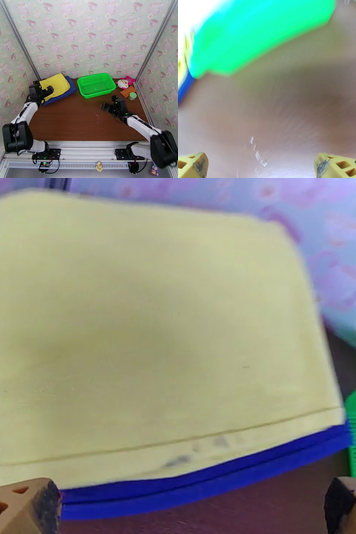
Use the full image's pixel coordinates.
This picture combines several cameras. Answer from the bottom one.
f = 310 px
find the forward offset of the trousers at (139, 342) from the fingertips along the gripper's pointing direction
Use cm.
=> 14.4 cm
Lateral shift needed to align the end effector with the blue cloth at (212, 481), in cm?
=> right 1.0 cm
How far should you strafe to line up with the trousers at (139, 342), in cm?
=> left 4.5 cm
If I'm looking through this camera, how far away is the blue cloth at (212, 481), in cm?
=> 23.7 cm
